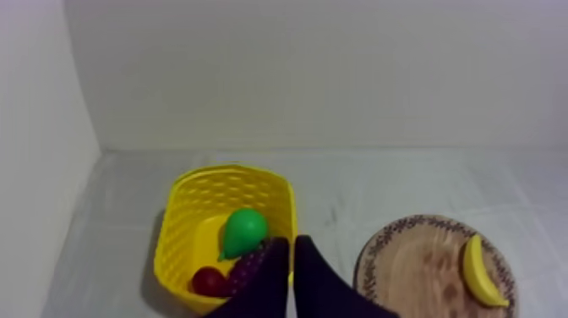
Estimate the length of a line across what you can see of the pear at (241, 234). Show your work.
Real size ≈ 7.2 cm
Edge pixels: (223, 232), (266, 238)
Size in the image = √((266 - 223)² + (238 - 232)²) = 43 px
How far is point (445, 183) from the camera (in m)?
0.69
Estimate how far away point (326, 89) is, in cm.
65.1
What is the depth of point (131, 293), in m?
0.46
